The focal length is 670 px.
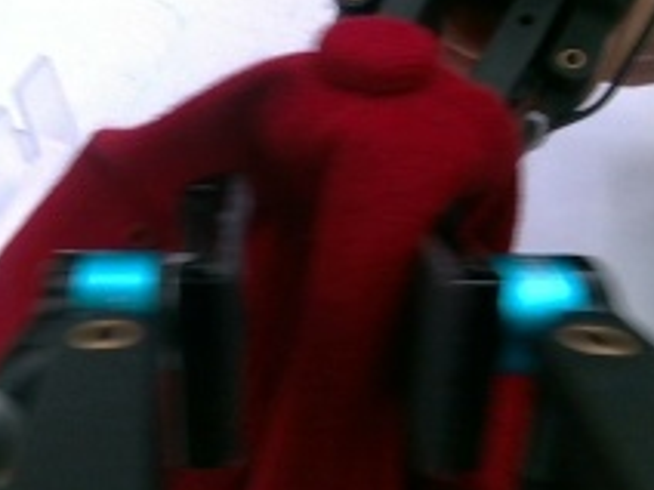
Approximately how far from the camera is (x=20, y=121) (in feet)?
0.975

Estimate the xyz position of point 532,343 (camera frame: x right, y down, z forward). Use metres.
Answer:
(0.024, 0.012, 0.084)

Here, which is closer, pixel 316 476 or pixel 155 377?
pixel 155 377

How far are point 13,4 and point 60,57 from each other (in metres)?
0.071

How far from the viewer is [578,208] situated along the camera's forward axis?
13.79 inches

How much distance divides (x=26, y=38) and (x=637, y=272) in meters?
0.376

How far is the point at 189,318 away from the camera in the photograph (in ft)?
0.279

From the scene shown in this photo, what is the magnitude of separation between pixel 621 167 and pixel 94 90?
0.972ft

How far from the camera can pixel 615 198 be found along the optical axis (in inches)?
13.96

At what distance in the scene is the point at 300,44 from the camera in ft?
1.352

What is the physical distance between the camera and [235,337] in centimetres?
8.7

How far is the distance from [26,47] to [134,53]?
7.3 cm

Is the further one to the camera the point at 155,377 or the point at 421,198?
the point at 421,198

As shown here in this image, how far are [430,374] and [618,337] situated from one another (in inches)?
0.89

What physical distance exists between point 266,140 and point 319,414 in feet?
0.142

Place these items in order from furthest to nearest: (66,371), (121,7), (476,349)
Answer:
(121,7) → (476,349) → (66,371)

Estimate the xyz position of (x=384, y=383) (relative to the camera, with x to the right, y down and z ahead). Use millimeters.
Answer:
(8, 20, 99)

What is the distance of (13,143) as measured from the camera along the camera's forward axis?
29.7cm

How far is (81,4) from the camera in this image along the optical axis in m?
0.429

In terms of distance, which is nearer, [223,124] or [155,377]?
[155,377]

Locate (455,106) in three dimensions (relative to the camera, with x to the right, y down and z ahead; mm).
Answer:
(19, -22, 105)

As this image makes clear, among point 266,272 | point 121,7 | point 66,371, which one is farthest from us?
point 121,7

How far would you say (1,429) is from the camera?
6.4cm
